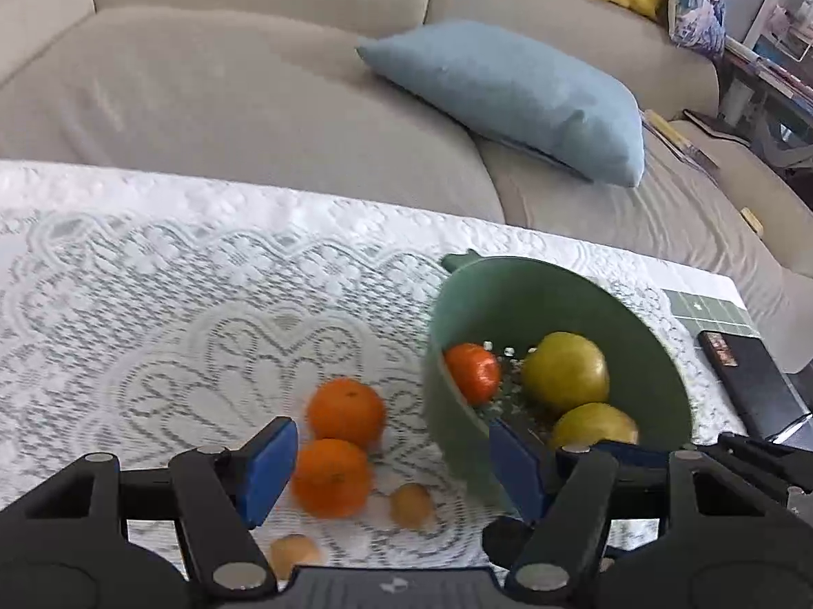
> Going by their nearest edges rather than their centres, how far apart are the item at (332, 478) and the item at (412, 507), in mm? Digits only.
17
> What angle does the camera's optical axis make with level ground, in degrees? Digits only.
41
